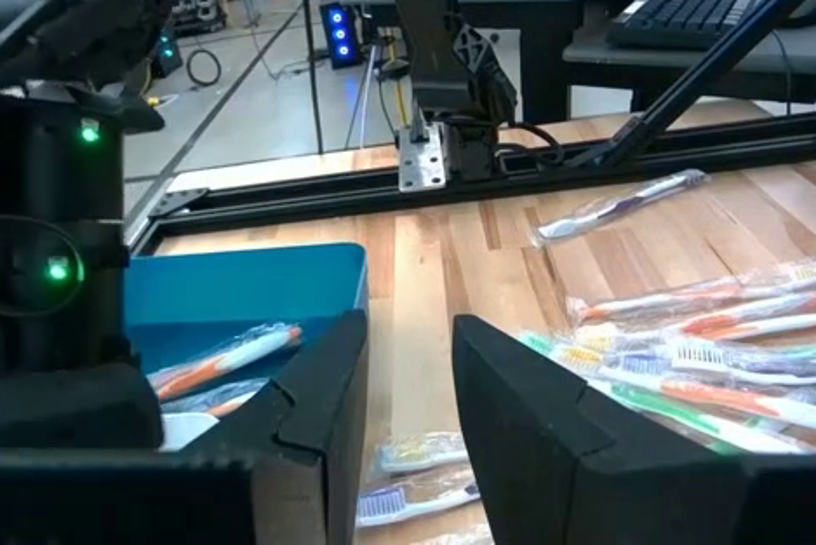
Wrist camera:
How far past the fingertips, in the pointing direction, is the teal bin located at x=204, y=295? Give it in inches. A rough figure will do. 14 inches in the pointing direction.
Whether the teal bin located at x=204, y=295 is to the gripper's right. no
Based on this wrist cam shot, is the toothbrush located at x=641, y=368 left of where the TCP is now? no
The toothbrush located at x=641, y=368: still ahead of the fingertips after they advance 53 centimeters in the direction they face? no
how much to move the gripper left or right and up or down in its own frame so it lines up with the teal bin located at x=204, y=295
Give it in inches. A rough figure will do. You'd move 6 inches to the left and 6 inches down.
